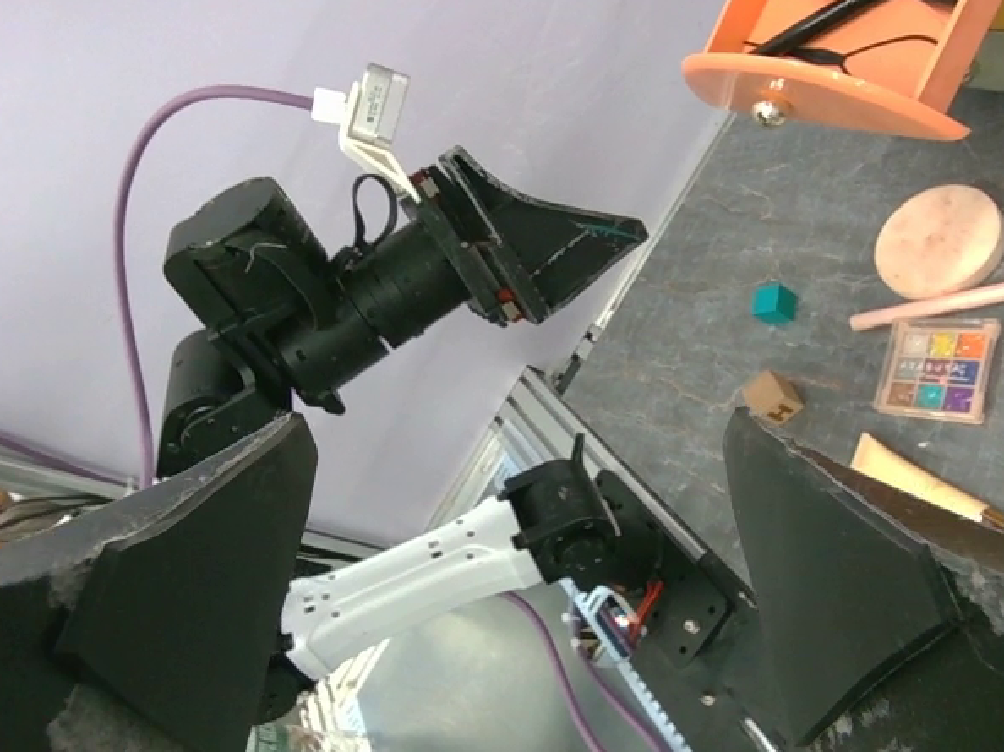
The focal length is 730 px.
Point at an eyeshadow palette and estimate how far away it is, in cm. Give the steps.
Pixel: (938, 350)
Edges: (887, 357), (987, 374)
Apparent size = sqrt((987 - 887)**2 + (374 - 357)**2) = 101 px
Actual size ~ 6.6 cm
Distance from the camera = focal length * actual size / apparent size = 730 * 6.6 / 101 = 47.7 cm
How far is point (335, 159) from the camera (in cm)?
70.6
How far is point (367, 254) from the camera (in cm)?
40.2
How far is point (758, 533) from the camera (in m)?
0.128
